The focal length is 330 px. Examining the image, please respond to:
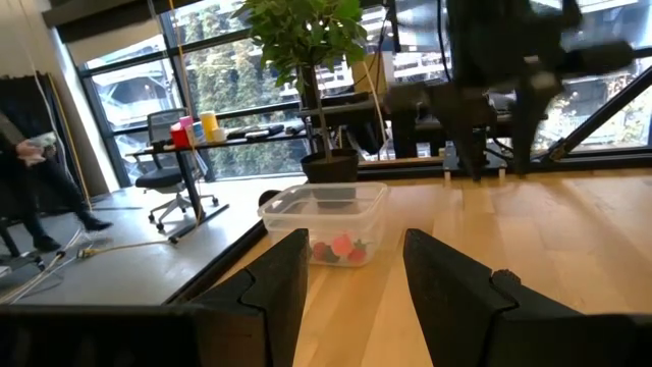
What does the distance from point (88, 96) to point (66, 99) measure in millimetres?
216

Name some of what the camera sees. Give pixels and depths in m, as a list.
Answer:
- tupperware [324,218]: 0.422 m

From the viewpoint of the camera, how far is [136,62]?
11.711ft

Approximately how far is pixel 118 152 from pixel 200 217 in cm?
179.9

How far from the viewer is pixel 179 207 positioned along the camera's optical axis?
332.2cm

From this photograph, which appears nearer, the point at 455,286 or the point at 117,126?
the point at 455,286

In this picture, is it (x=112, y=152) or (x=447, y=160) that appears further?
(x=112, y=152)

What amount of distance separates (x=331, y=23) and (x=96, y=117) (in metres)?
4.384

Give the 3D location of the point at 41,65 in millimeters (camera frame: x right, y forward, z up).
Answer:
(-3092, 3509, 1300)

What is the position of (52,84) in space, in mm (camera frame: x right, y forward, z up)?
(-3021, 3564, 1121)

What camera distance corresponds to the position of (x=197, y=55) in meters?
3.364

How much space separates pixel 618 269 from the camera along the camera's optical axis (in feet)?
1.193

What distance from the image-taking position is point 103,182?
154.11 inches

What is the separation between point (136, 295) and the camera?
200.3 cm

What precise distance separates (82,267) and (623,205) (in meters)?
3.165

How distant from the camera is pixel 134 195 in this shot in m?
3.990

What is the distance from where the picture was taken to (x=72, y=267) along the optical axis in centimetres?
254.9

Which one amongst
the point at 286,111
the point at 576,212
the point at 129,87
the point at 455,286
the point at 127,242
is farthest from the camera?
the point at 129,87
